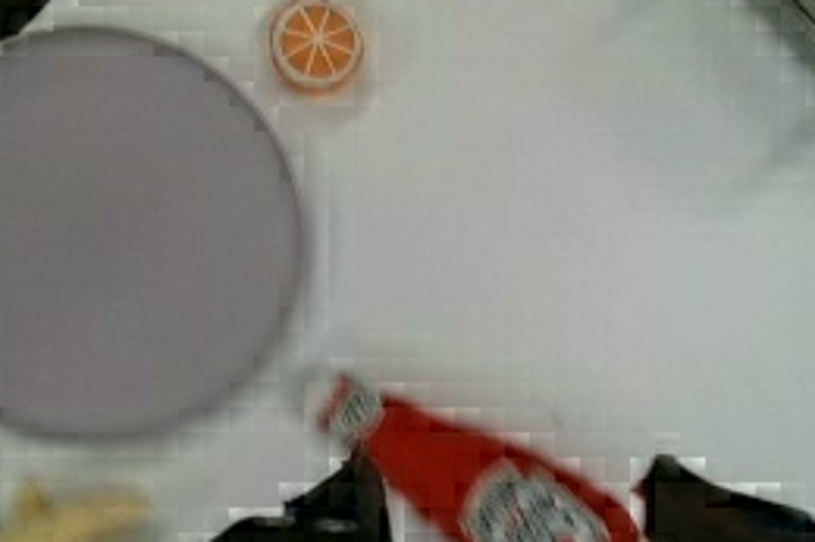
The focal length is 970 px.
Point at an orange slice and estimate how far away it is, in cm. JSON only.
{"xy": [315, 42], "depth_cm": 57.0}
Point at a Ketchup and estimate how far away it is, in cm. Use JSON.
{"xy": [493, 499], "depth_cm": 51.8}
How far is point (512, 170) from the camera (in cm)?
57.7
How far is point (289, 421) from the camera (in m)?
0.574
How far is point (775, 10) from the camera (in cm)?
58.0
